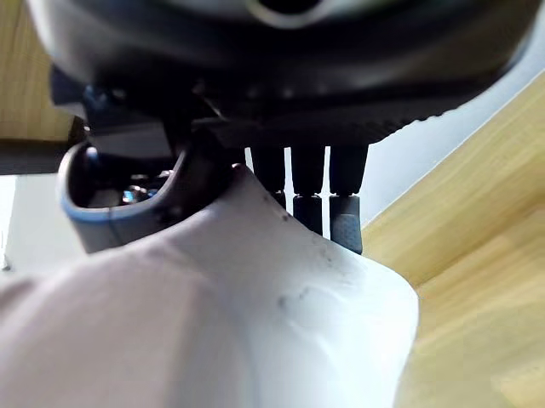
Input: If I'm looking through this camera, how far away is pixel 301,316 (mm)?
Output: 62 millimetres
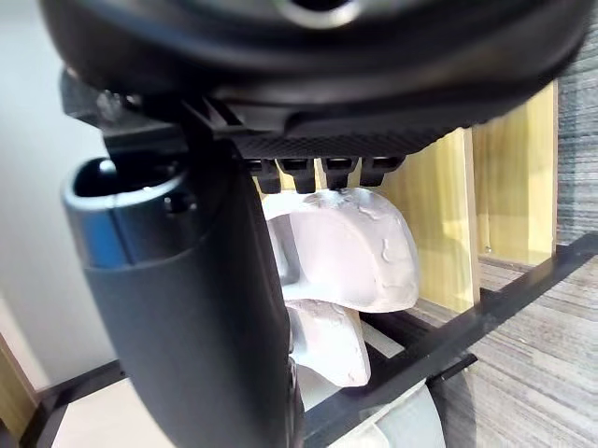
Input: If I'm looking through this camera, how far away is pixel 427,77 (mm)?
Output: 45 millimetres
